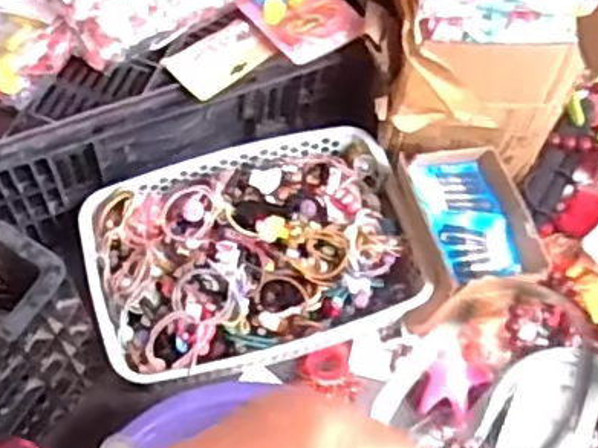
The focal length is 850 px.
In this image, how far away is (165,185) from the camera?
80.5 cm

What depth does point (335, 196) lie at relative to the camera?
2.638 ft

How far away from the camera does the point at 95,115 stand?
0.719m

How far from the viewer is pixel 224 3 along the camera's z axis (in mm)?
739

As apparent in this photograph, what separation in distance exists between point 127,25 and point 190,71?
0.074 metres

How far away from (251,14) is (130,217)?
0.218m

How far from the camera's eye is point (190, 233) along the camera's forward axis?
2.539 ft

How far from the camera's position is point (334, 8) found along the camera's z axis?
0.756 meters

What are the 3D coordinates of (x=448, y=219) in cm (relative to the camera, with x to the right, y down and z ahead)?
(13.0, -0.5, 77.7)

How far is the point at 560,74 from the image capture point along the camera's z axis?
71.2 cm

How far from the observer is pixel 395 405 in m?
0.805

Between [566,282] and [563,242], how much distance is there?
0.187 ft

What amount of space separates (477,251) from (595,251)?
0.136m

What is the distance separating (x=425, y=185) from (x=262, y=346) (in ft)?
0.681

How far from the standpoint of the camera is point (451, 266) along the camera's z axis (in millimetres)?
752

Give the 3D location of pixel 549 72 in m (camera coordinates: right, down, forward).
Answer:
(0.200, -0.123, 0.713)

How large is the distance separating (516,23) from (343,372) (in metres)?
0.352

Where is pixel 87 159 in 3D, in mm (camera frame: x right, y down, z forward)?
(-197, -60, 773)
